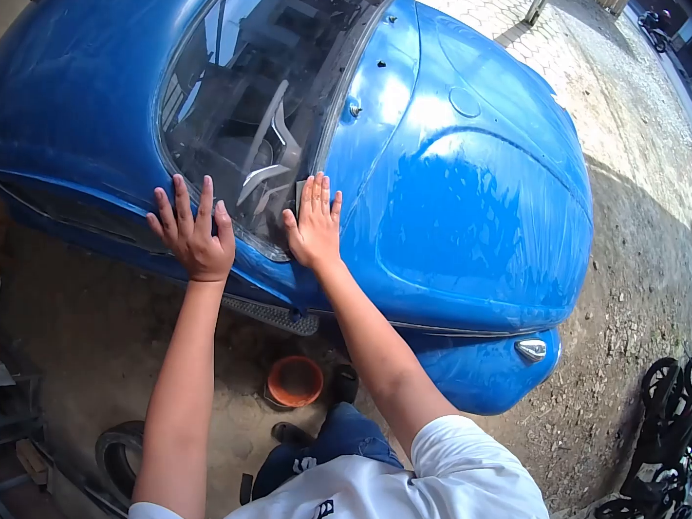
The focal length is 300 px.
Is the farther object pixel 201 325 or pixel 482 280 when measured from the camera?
pixel 482 280

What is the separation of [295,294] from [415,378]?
0.318m

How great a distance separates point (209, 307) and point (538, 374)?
1048mm

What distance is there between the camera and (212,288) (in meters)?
0.401

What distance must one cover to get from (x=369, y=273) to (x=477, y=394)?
53.8 cm

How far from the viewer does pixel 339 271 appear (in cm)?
52.7

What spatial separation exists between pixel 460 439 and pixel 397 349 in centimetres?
18.9

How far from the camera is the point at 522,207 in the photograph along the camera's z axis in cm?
65.9

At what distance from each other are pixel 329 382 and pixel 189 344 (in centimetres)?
115.3

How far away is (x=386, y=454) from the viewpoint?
0.536 m

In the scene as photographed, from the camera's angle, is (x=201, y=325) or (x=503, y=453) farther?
(x=201, y=325)

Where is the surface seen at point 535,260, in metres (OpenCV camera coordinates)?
(0.501, -0.006, 0.674)

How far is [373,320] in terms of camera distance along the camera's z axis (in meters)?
0.470

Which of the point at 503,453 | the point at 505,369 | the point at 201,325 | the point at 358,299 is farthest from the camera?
the point at 505,369

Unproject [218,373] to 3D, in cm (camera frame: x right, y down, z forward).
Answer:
(-65.8, 59.7, 138.7)

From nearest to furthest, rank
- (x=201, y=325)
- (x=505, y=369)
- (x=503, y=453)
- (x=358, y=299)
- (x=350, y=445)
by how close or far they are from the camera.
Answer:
1. (x=503, y=453)
2. (x=201, y=325)
3. (x=358, y=299)
4. (x=350, y=445)
5. (x=505, y=369)

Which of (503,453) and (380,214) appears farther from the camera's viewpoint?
(380,214)

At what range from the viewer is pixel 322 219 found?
0.561 m

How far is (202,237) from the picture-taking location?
36.7 centimetres

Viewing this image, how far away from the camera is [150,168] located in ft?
0.991

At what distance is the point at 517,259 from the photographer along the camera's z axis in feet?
2.167

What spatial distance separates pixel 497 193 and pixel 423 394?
0.514 m

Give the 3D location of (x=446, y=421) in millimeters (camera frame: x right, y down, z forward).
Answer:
(122, 185, 298)
